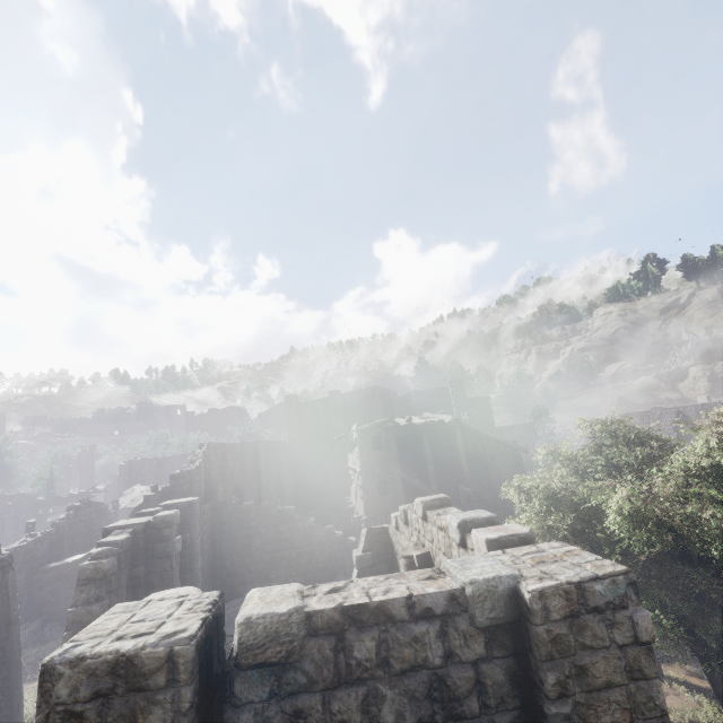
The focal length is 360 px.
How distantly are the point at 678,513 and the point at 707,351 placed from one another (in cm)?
8544

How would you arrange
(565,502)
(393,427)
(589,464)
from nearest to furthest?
1. (565,502)
2. (589,464)
3. (393,427)

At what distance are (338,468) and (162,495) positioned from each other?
20503 millimetres

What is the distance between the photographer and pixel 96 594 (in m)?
10.2

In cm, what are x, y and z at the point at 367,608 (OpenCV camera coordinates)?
(7, 267, 391)

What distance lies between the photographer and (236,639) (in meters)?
3.67

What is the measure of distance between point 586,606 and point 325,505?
36711 millimetres

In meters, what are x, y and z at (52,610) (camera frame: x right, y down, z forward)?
(-16.47, 13.28, 19.27)

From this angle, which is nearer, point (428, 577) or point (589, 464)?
point (428, 577)

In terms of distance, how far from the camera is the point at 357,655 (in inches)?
149

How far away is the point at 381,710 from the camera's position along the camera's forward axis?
12.1ft

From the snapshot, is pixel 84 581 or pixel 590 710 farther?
pixel 84 581

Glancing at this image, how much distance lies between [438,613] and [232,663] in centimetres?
220

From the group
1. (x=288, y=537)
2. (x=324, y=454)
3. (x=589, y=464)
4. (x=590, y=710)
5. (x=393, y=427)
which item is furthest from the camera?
(x=324, y=454)

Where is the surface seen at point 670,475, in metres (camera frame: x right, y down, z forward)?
(7.09, 2.61, 8.30)

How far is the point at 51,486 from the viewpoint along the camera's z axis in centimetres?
4538

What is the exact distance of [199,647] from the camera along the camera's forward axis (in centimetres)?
356

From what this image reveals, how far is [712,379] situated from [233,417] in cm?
8322

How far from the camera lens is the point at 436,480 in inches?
1009

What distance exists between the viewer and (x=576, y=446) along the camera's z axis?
6031 cm

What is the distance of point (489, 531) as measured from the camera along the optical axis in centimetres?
556

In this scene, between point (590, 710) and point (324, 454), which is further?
point (324, 454)

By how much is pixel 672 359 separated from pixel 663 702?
98.1m
